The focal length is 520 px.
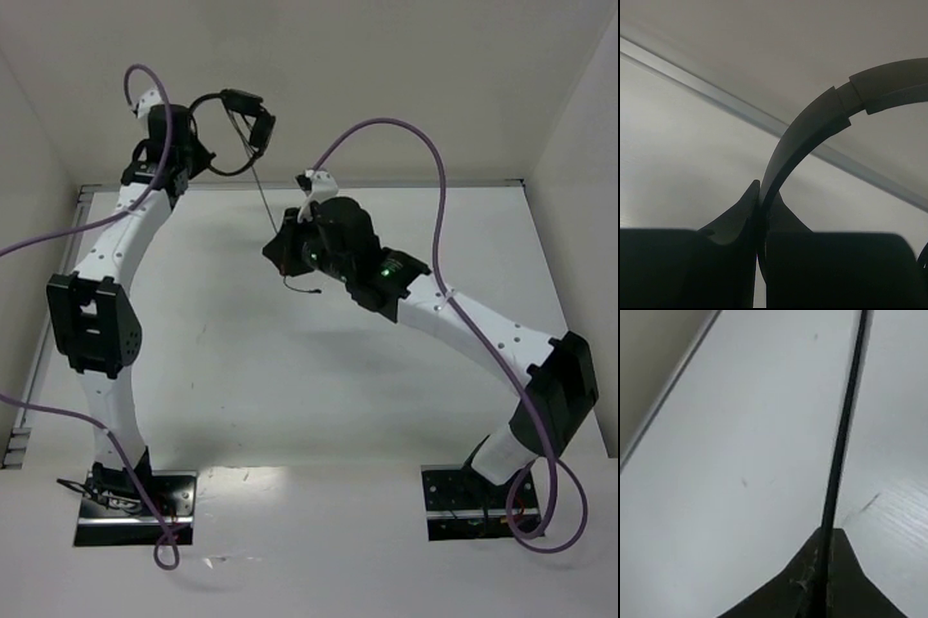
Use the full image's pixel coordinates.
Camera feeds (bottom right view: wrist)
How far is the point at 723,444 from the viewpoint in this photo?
57.8cm

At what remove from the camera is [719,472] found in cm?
56.8

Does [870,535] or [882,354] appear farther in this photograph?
[882,354]

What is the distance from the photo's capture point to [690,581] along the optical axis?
544 millimetres

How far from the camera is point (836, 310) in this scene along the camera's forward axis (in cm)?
54.3

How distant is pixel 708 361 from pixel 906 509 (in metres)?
0.321

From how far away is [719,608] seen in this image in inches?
20.15

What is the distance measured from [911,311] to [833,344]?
0.283 ft

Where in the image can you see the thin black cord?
[852,398]

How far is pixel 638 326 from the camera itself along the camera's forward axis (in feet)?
2.145

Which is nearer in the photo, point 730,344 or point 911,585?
point 911,585

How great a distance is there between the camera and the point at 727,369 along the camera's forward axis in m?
0.611

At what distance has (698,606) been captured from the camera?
52.8 cm

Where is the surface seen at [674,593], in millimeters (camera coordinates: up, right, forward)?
(-134, -101, 551)

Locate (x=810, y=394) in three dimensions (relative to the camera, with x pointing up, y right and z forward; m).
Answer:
(0.070, 0.038, 0.528)

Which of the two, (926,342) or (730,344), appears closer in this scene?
(926,342)

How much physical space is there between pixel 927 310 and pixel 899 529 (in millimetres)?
211

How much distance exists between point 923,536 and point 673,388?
0.379 m
